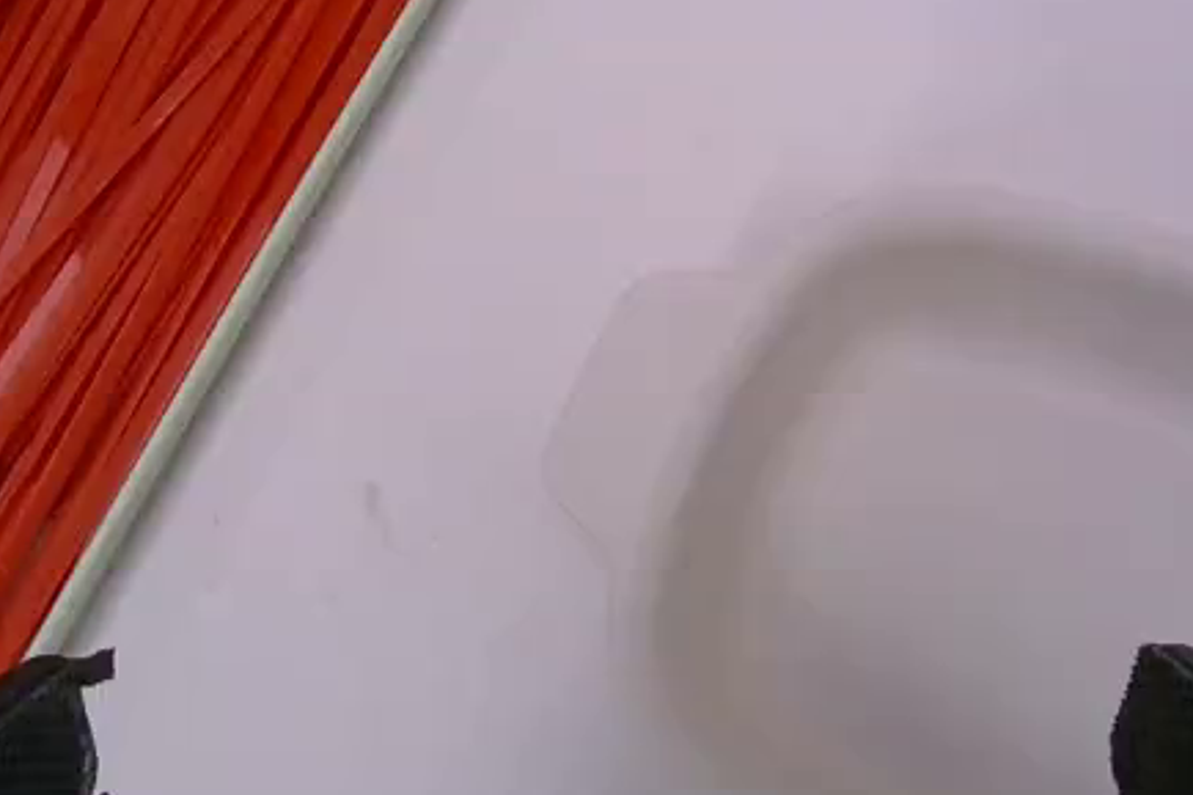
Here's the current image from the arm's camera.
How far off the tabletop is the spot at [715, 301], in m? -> 0.043 m
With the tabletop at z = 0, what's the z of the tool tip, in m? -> 0.154 m
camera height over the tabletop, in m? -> 0.254 m
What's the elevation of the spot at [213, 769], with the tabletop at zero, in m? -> 0.000 m
